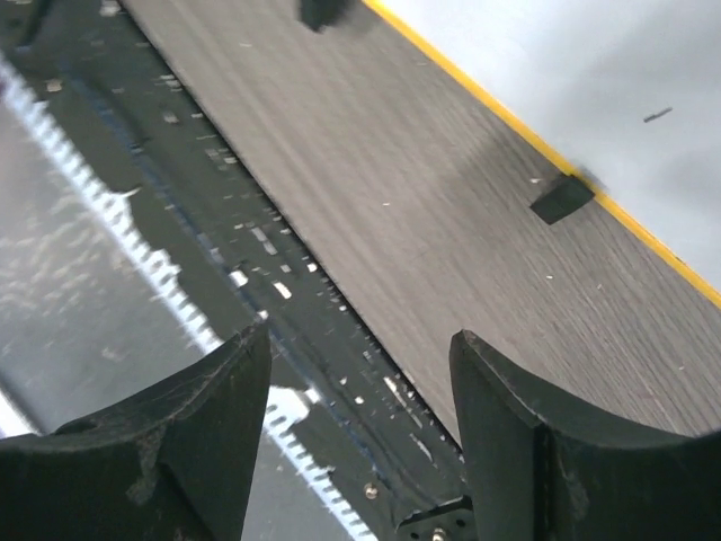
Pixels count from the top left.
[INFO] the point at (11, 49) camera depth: 33.3 cm.
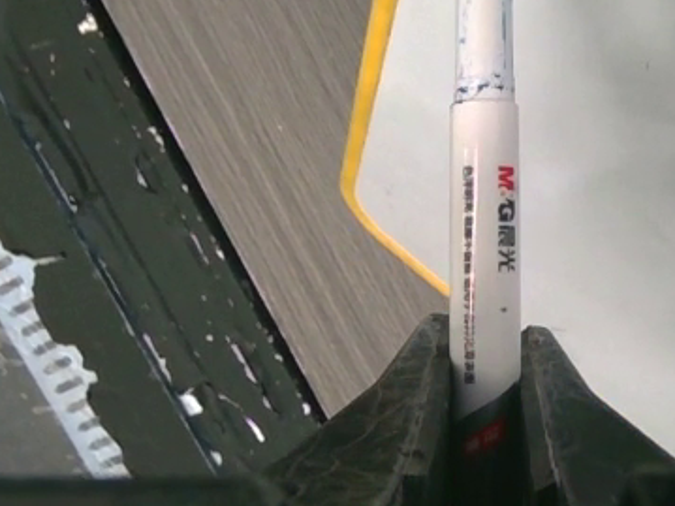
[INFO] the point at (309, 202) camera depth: 36.4 cm.
